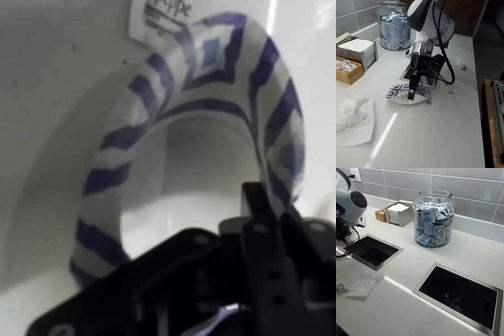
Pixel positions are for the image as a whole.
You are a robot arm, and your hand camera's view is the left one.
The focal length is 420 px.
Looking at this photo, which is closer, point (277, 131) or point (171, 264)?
point (171, 264)

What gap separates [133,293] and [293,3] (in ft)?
0.58

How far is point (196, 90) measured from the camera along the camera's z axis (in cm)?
15.1

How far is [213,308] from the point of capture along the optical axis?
124 millimetres

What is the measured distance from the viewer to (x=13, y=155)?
0.375 feet

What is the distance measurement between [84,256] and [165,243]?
2.6 centimetres

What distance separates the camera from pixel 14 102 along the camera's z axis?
110 millimetres

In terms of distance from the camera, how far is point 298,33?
0.22 metres

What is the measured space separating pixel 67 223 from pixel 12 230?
19 mm

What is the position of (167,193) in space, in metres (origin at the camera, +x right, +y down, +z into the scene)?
(0.000, 0.010, 0.171)

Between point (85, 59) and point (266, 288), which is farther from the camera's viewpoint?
point (85, 59)

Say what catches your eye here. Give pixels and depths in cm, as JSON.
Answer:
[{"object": "plate", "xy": [216, 71], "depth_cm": 14.5}, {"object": "pepper packet", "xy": [164, 5], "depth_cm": 14.2}]

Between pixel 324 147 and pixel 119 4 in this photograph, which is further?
pixel 324 147

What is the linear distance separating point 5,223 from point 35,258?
0.02m

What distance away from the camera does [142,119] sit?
12.4 centimetres

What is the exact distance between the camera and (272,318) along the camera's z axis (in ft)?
0.26

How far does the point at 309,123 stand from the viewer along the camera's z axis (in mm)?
269

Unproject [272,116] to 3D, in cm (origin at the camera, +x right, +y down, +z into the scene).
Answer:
(3.8, -1.9, 14.8)
